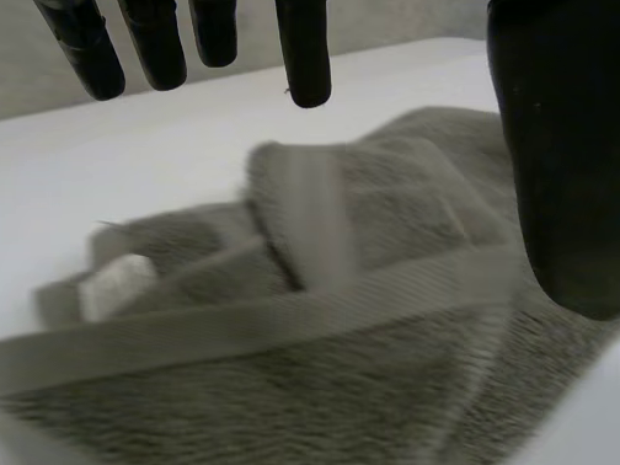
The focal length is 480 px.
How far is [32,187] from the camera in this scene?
406 mm

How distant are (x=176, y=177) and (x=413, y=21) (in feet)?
2.098

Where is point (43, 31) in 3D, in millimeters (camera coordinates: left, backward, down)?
(305, -539, -230)

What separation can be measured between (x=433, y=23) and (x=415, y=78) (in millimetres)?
279

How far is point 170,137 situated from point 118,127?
0.071 meters

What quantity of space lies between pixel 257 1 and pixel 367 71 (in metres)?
0.188

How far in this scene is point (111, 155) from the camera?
1.508ft

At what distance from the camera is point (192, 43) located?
2.099ft

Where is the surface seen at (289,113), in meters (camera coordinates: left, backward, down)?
(0.024, -0.563, -0.140)

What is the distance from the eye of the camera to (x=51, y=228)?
0.354m

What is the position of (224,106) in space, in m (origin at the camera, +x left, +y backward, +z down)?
(0.103, -0.578, -0.153)

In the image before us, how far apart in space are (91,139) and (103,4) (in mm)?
192

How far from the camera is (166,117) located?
549mm

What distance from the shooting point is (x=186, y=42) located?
2.092 feet

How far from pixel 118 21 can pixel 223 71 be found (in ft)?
0.508

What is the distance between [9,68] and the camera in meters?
0.534

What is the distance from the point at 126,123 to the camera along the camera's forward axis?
53.0cm

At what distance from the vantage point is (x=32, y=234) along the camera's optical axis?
347mm
